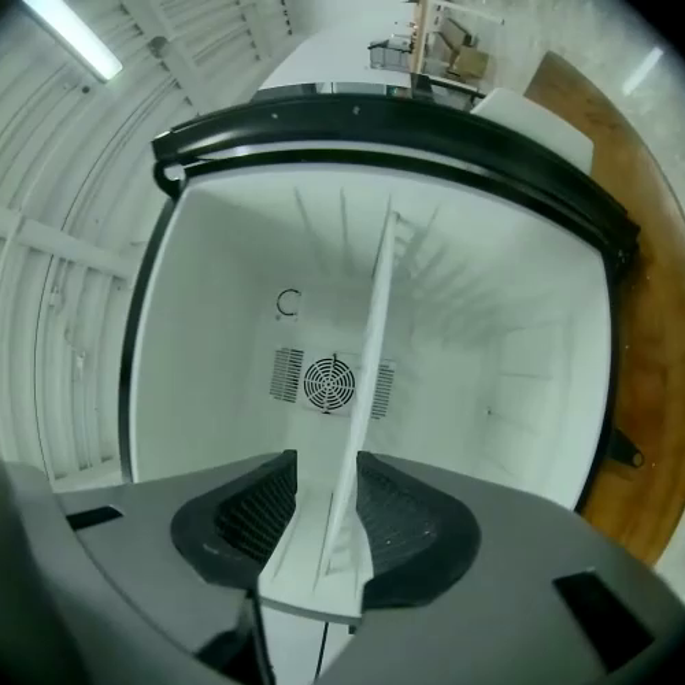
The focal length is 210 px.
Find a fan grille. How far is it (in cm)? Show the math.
Pixel: (328, 384)
Endpoints: (311, 402), (347, 366)
Apparent span = √((347 - 311)² + (402 - 366)²) = 51 px
Physical span ≈ 7.8 cm
Distance = focal length × physical span / apparent span = 210 × 7.8 / 51 = 32.1 cm
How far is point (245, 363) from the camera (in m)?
0.33
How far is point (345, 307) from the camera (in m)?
0.31
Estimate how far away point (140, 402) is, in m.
0.15
